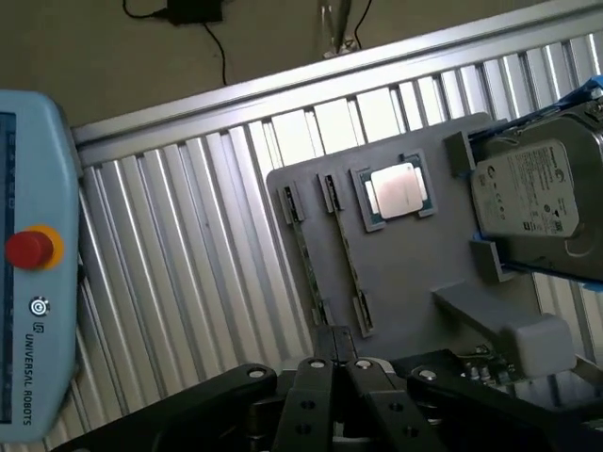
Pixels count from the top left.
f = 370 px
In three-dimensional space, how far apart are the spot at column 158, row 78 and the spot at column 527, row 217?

Straight-line distance, the spot at column 158, row 78 to the spot at column 527, row 217: 1.184m.

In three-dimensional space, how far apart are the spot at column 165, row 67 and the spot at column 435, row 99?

Straight-line distance, the spot at column 165, row 67 to the spot at column 435, row 99: 1.064m.

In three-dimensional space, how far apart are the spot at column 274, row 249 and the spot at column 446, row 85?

Straight-line distance, the spot at column 274, row 249 to the spot at column 446, row 85: 0.215m.

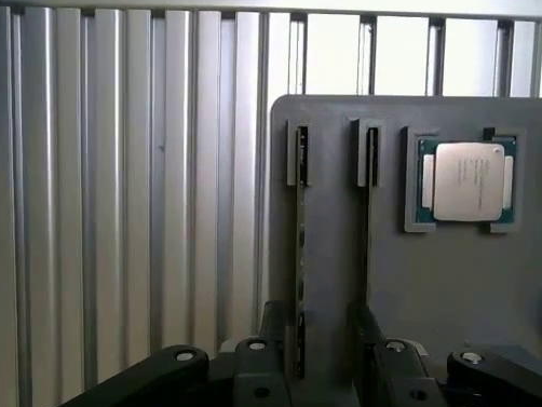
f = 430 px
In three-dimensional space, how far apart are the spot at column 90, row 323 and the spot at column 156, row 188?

Straight-line distance, the spot at column 90, row 323 to the spot at column 156, row 188: 0.091m.

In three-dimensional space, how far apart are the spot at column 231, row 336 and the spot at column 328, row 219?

Straight-line distance, the spot at column 231, row 336 to the spot at column 328, row 219: 0.091m.

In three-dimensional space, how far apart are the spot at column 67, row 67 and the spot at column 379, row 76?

Straight-line distance, the spot at column 67, row 67 to the spot at column 379, row 76: 0.180m.

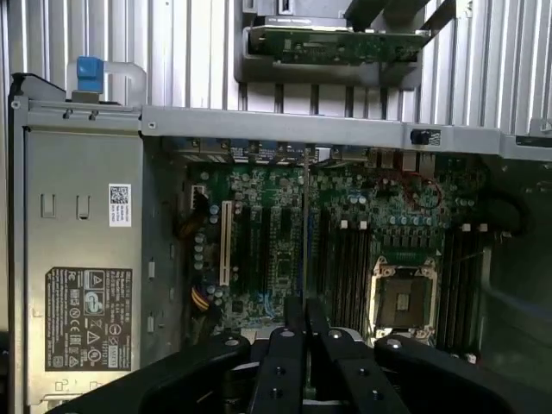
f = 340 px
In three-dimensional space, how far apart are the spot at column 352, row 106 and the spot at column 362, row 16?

Straight-line distance, the spot at column 352, row 106 to the spot at column 362, row 16: 0.089m.

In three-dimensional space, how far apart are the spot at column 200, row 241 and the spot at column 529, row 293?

Straight-line distance, the spot at column 200, row 241 to the spot at column 529, row 293: 0.329m.

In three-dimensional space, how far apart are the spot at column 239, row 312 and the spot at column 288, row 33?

Straight-line distance, the spot at column 239, row 312 to the spot at column 288, row 33: 0.276m.

